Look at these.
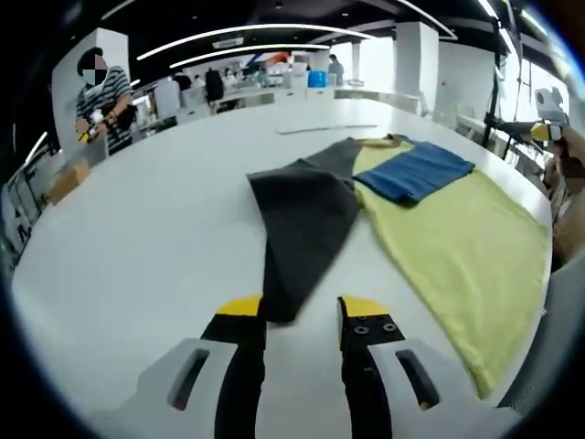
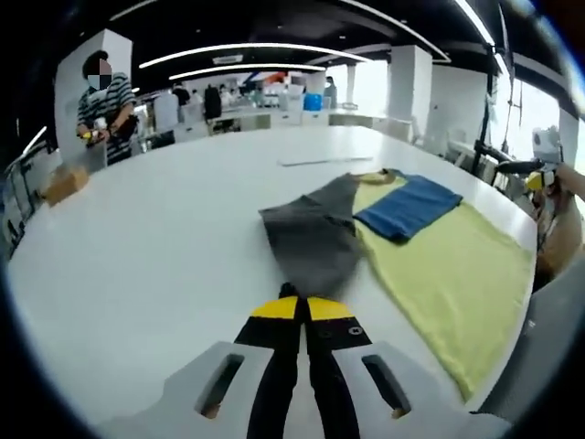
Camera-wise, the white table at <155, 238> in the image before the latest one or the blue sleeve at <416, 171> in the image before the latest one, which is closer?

white table

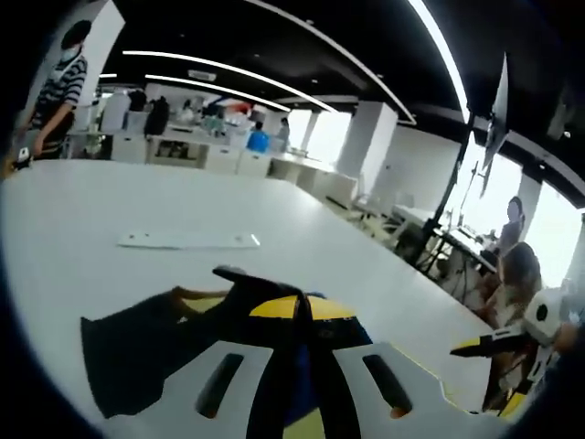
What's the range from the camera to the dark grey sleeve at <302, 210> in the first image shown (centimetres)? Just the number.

18.9

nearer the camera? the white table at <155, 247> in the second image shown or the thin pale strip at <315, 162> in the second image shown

white table

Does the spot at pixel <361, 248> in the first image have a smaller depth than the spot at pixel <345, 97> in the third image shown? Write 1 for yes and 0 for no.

1

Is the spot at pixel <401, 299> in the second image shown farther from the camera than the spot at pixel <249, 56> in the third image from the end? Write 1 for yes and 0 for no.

0

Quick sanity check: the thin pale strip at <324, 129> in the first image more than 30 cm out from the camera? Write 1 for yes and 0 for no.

1

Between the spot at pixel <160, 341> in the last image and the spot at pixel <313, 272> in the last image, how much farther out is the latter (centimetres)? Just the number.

24.3

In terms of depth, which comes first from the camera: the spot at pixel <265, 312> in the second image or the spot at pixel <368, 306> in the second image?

spot at pixel <265, 312> in the second image

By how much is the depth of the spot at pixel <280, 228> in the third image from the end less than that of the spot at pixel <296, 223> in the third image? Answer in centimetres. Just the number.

40.1

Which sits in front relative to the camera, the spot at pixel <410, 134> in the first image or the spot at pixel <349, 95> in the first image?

spot at pixel <410, 134> in the first image

